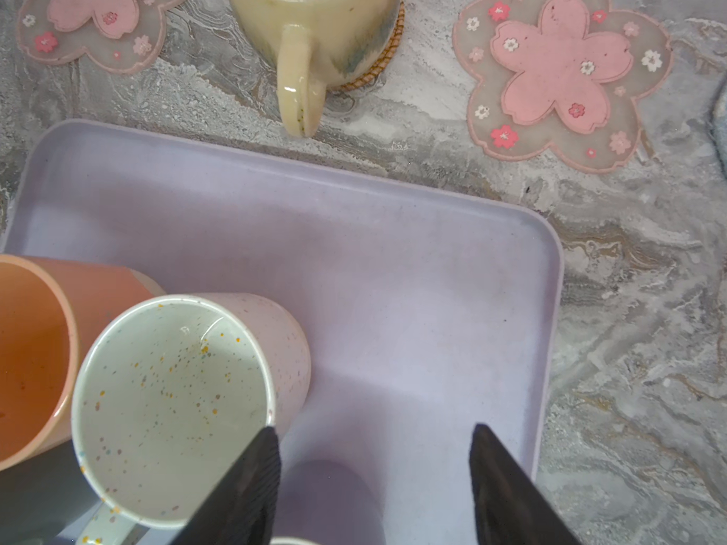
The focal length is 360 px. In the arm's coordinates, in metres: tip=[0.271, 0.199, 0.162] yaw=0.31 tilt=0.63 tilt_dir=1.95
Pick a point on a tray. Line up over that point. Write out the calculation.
Tray: pixel (416, 279)
Where the gripper would land: (381, 365)
Gap right in the image ~ 0.025 m
Gap up in the image ~ 0.054 m
Image right, in the arm's axes = (cos(yaw), sin(yaw)) = (cos(0.31), sin(0.31)) = (0.952, 0.305)
Image up, in the arm's axes = (-sin(yaw), cos(yaw)) = (-0.305, 0.952)
Move = gap right * image right + gap up * image up = 0.025 * (0.952, 0.305) + 0.054 * (-0.305, 0.952) = (0.007, 0.059) m
Target = tip + move = (0.271, 0.199) + (0.007, 0.059) = (0.278, 0.258) m
Distance to move = sqrt(0.007**2 + 0.059**2) = 0.059 m
Lined up already (within 0.02 m)? 0.059 >= 0.02, so no
